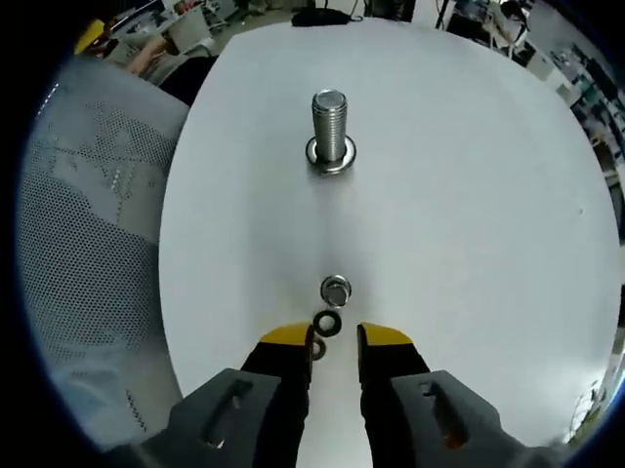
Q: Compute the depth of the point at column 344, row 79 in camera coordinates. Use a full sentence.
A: Looking through the camera, the point at column 344, row 79 is about 18.9 cm away.
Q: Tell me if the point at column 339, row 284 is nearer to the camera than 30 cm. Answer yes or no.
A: Yes.
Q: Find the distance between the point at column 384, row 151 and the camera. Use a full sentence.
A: The scene depth at the point at column 384, row 151 is 16.3 cm.
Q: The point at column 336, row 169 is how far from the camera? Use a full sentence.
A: The point at column 336, row 169 has a depth from the camera of 14.5 cm.
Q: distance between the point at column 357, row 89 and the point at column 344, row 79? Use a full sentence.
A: The distance of the point at column 357, row 89 from the point at column 344, row 79 is about 2.5 cm.
